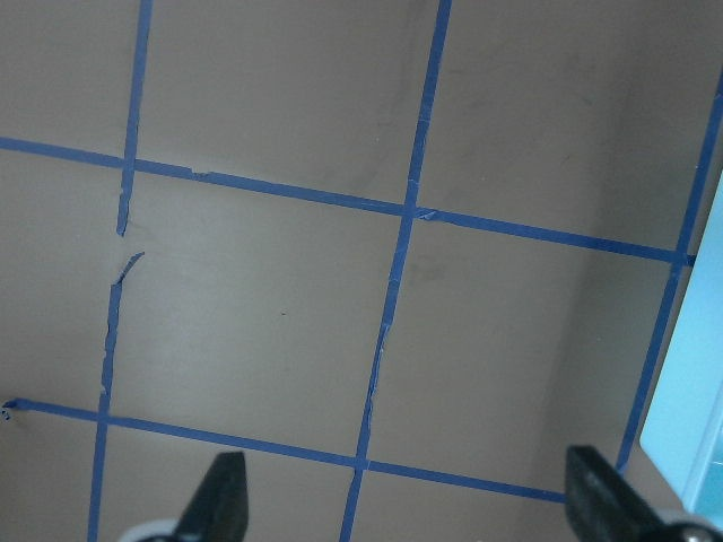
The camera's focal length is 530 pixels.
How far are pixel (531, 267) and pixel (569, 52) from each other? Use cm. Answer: ~18 centimeters
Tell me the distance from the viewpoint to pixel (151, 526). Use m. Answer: ~0.51 meters
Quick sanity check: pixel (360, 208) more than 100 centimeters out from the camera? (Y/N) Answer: N
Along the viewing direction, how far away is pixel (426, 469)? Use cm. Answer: ~49 centimeters
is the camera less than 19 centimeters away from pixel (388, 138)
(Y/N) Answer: N
